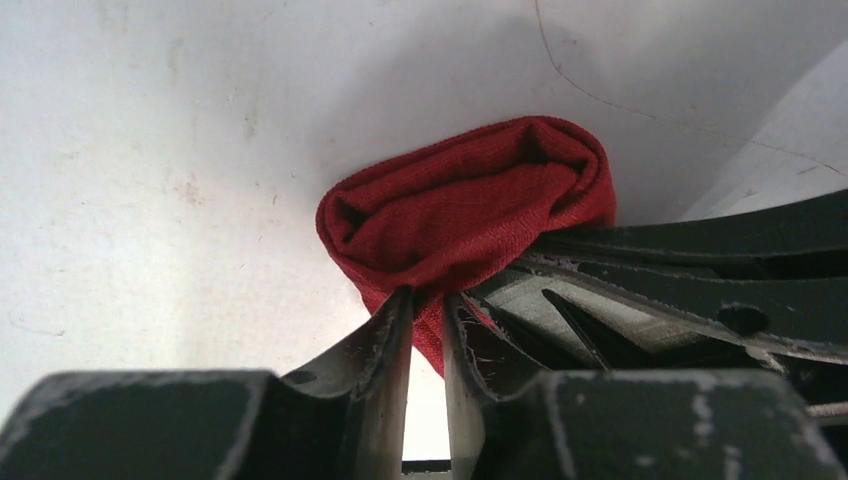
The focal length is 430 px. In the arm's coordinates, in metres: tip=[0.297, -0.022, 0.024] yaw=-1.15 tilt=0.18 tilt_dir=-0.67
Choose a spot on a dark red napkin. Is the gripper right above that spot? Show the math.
Dark red napkin: pixel (434, 217)
Where the gripper would land: (421, 293)
Offset right in the image ≈ 0.003 m
Offset up in the image ≈ 0.037 m
Image right, in the arm's axes = (cos(yaw), sin(yaw)) = (cos(-1.15), sin(-1.15)) = (0.408, -0.913)
Image up, in the arm's axes = (-sin(yaw), cos(yaw)) = (0.913, 0.408)
Move = offset right * image right + offset up * image up = 0.003 * (0.408, -0.913) + 0.037 * (0.913, 0.408) = (0.035, 0.012) m
Target = tip + move = (0.297, -0.022) + (0.035, 0.012) = (0.332, -0.010) m
Length of the move = sqrt(0.035^2 + 0.012^2) = 0.037 m
Lined up (within 0.02 m)? 0.037 >= 0.02, so no
